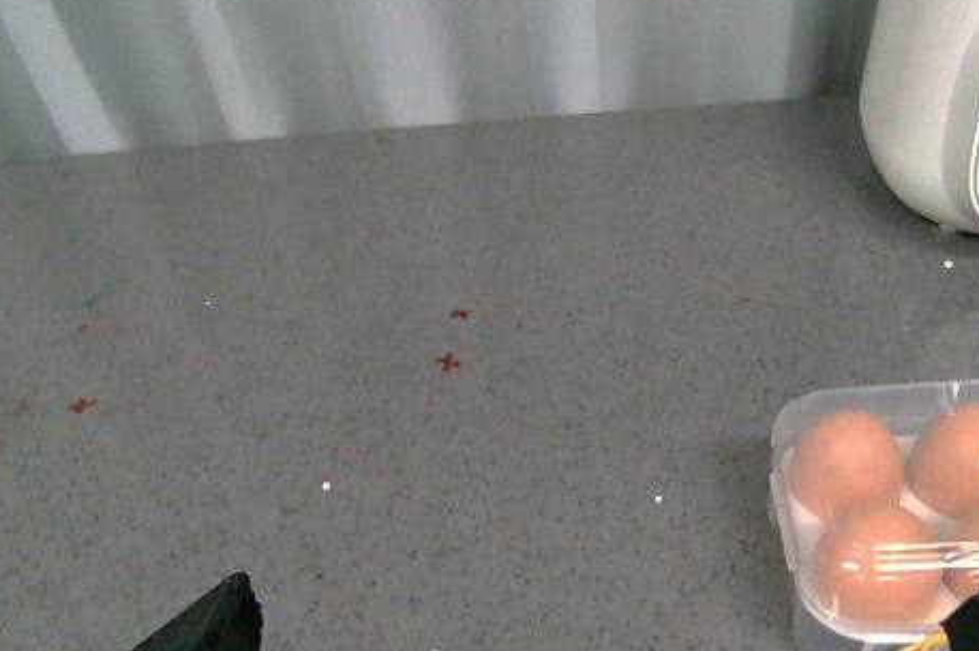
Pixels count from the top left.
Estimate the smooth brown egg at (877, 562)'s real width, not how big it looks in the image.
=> Close to 1.5 inches.
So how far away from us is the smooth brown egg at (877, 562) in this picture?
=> The depth is 10.9 inches.
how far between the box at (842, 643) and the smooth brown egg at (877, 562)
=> approx 1.4 inches
